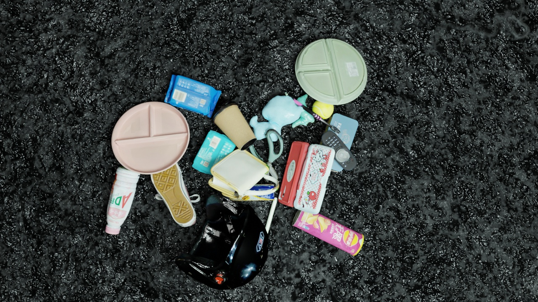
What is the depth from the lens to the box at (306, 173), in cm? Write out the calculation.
Edge pixels: (315, 144), (298, 209)
Actual span across the line of sight ≈ 20.1 cm
Span in pixels = √((315 − 298)² + (209 − 144)²) = 67 px
Focal length ≈ 390 px
Distance = focal length × actual span / span in pixels = 390 × 20.1 / 67 = 117.0 cm
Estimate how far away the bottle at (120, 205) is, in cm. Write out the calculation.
Edge pixels: (128, 169), (111, 234)
Actual span across the line of sight ≈ 19.9 cm
Span in pixels = √((128 − 111)² + (234 − 169)²) = 67 px
Distance = focal length × actual span / span in pixels = 390 × 19.9 / 67 = 115.8 cm
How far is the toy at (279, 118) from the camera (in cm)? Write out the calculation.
Edge pixels: (254, 135), (293, 101)
Actual span across the line of sight ≈ 15.9 cm
Span in pixels = √((293 − 254)² + (135 − 101)²) = 52 px
Distance = focal length × actual span / span in pixels = 390 × 15.9 / 52 = 119.2 cm
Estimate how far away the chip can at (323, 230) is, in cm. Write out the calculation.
Edge pixels: (296, 213), (362, 246)
Actual span across the line of sight ≈ 22.5 cm
Span in pixels = √((362 − 296)² + (246 − 213)²) = 74 px
Distance = focal length × actual span / span in pixels = 390 × 22.5 / 74 = 118.6 cm
